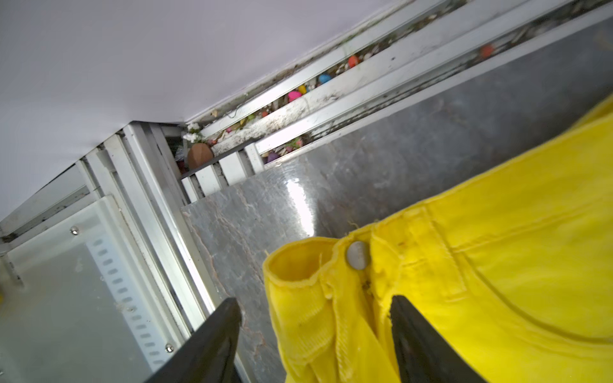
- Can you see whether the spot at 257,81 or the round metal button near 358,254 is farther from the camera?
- The spot at 257,81.
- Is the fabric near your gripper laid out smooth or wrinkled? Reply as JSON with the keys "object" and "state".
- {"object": "fabric", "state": "wrinkled"}
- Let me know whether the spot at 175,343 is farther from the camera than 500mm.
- No.
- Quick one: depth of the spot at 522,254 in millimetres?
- 113mm.
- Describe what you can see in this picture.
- A yellow garment-like piece of fabric with a round metal button lies on a grey surface in front of two dark gripper fingers, beside metal rails with small colourful bits of debris in their gaps.
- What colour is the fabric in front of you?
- The fabric is bright yellow.
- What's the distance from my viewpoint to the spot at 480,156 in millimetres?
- 122mm.
